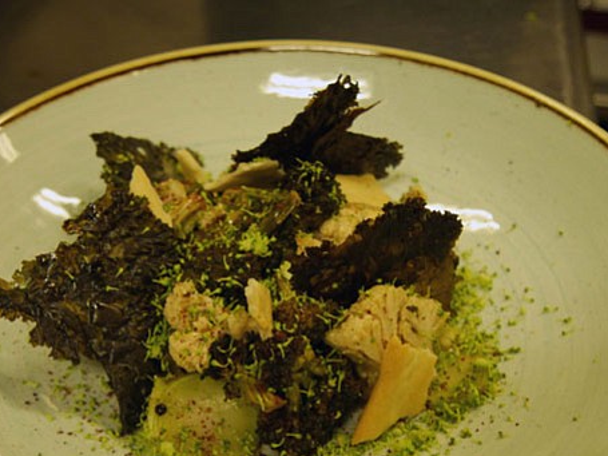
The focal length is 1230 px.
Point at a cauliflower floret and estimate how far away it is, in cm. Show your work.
Location: (385, 325)
Edge pixels: (332, 345), (440, 304)
Size in pixels = √((440 - 332)² + (345 - 304)²) = 116 px
True size ≈ 3.4 cm
Depth = focal length × true size / size in pixels = 1230 × 3.4 / 116 = 36.1 cm
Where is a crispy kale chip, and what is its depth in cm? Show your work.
Location: (96, 294)
Edge pixels: (110, 185), (123, 431)
Size in pixels = √((123 - 110)² + (431 - 185)²) = 246 px
True size ≈ 7.3 cm
Depth = focal length × true size / size in pixels = 1230 × 7.3 / 246 = 36.5 cm
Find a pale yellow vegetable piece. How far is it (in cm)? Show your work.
Location: (396, 389)
Edge pixels: (358, 443), (421, 348)
Size in pixels = √((421 - 358)² + (443 - 348)²) = 114 px
True size ≈ 3.3 cm
Depth = focal length × true size / size in pixels = 1230 × 3.3 / 114 = 35.6 cm
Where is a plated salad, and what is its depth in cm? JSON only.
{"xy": [261, 297], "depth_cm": 35.4}
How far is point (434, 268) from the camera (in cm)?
37.7
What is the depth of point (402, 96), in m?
0.436
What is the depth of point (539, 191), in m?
0.404
